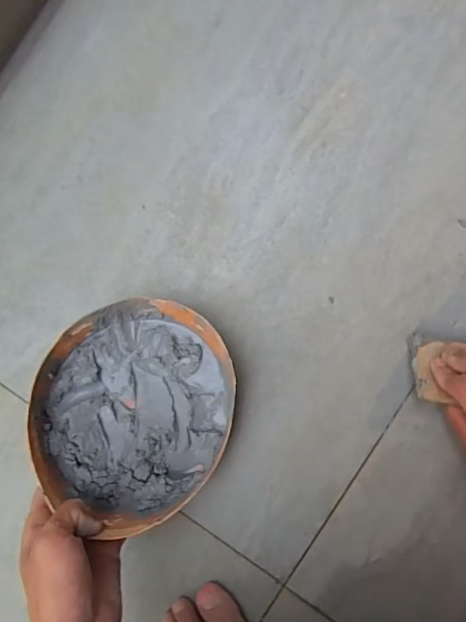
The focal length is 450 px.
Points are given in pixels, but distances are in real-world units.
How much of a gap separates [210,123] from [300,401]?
28.9cm

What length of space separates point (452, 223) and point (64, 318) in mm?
390

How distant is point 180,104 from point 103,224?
0.473ft

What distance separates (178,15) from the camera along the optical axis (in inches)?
18.07

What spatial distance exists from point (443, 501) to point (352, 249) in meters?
0.25

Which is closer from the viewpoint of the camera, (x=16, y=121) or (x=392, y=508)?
(x=392, y=508)

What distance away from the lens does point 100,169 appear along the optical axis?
0.46 m

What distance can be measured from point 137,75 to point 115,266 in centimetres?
19.7

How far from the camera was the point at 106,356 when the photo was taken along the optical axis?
1.384ft

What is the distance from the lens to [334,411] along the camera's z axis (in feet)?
1.40

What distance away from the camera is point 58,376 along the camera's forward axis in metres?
0.41

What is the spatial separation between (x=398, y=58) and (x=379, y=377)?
310mm

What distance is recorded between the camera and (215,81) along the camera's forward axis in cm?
45.1

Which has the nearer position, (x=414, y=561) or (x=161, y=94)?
(x=414, y=561)

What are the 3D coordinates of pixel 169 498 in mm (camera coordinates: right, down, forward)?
(-55, 162, 387)

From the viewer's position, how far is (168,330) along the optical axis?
16.80 inches

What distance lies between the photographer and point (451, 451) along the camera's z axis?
41.0 centimetres

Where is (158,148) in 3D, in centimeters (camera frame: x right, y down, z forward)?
(-7.5, -16.3, 45.3)

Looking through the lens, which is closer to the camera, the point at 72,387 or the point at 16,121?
the point at 72,387

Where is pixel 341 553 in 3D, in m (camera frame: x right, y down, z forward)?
(0.100, 0.225, 0.416)

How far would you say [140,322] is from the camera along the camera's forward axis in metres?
0.43
